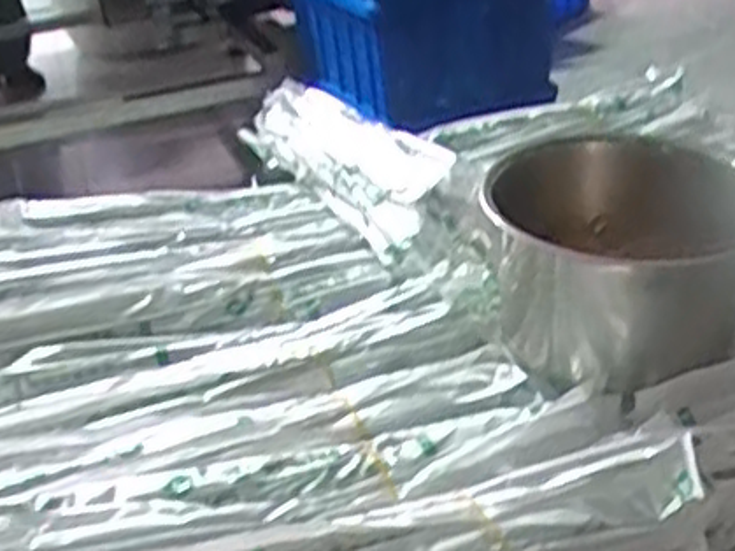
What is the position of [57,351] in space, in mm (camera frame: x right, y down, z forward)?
(-160, 39, 528)

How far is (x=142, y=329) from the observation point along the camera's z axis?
54.3 centimetres

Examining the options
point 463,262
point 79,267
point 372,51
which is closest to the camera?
point 463,262

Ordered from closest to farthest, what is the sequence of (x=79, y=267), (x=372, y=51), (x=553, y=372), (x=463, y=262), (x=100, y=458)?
(x=100, y=458)
(x=553, y=372)
(x=463, y=262)
(x=79, y=267)
(x=372, y=51)

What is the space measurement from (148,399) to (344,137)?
266mm

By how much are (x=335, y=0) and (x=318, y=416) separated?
146.0cm

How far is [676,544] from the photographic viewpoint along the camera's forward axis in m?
0.378

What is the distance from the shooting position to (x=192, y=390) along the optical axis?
1.549 ft

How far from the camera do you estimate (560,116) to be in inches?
30.17

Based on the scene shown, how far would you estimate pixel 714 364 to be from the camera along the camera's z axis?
446 mm

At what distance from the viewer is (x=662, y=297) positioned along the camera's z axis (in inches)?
17.01

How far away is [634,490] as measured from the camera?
0.382m

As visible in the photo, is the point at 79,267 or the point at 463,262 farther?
the point at 79,267

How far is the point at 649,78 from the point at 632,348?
41.1 centimetres

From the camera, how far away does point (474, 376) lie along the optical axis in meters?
0.464

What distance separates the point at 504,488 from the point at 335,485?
67 mm

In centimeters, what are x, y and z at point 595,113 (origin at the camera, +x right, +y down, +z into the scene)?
(17.3, -12.3, 76.4)

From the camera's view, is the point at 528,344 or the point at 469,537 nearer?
the point at 469,537

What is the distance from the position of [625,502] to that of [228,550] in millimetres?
149

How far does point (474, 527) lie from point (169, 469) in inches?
4.91

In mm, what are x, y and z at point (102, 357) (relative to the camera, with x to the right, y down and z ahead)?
(-137, 42, 530)

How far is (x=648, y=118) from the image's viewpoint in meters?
0.764

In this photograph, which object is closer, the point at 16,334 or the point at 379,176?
the point at 16,334
